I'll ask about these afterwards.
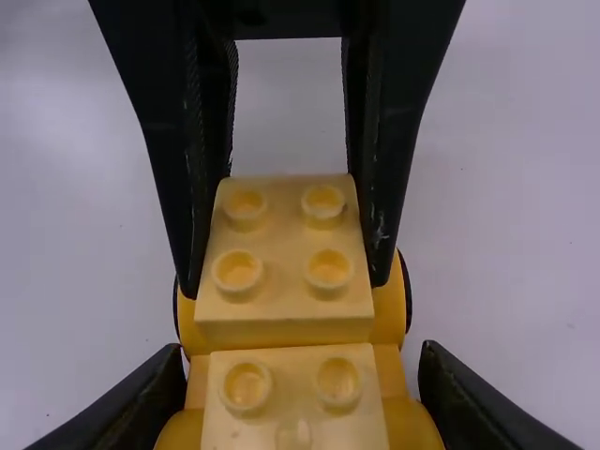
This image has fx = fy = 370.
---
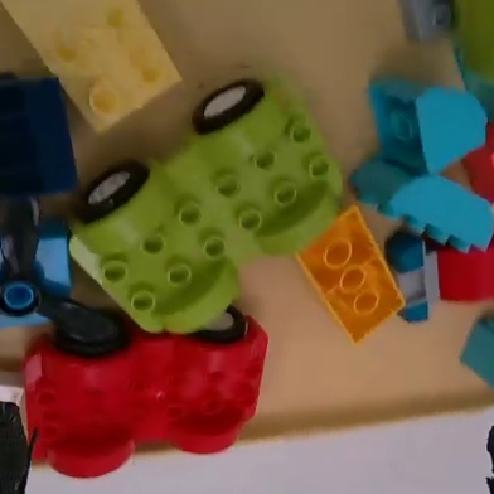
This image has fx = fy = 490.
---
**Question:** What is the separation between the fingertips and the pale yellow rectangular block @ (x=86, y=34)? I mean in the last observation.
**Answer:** 118 mm

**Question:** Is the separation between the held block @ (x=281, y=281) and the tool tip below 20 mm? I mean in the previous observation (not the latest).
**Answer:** no

